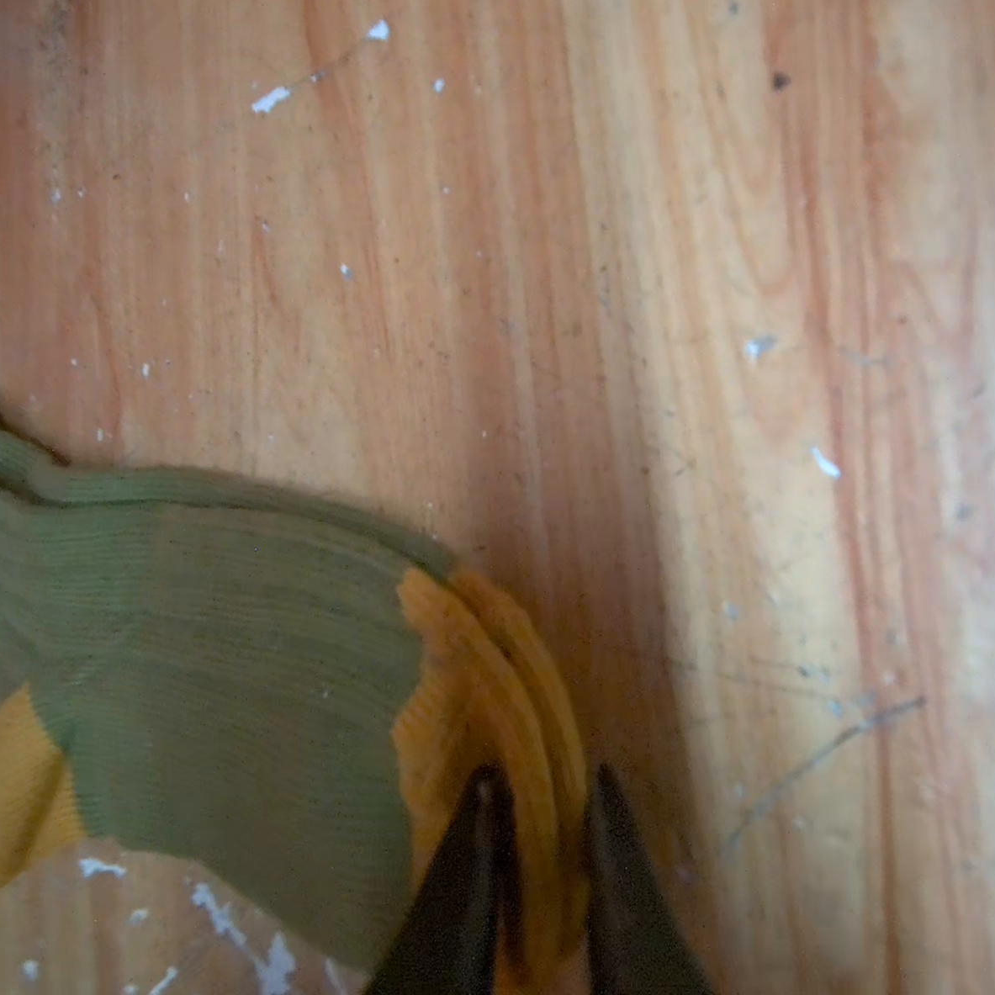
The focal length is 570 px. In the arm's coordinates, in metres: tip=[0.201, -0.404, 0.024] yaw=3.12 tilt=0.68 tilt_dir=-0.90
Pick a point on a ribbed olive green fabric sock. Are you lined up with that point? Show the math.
Ribbed olive green fabric sock: pixel (229, 674)
Going straight down, the gripper lands at: (530, 800)
Gap right in the picture ≈ -0.078 m
Gap up in the picture ≈ 0.009 m
Picture right, in the arm's axes = (cos(yaw), sin(yaw)) = (cos(3.12), sin(3.12)) = (-1.000, 0.022)
Picture up, in the arm's axes = (-sin(yaw), cos(yaw)) = (-0.022, -1.000)
Move = gap right × picture right + gap up × picture up = -0.078 × (-1.000, 0.022) + 0.009 × (-0.022, -1.000) = (0.078, -0.011) m
Goal = tip + move = (0.201, -0.404) + (0.078, -0.011) = (0.279, -0.415) m
Length of the move = √(0.078² + (-0.011)²) = 0.079 m
Lined up (within 0.02 m)? 0.079 ≥ 0.02, so no
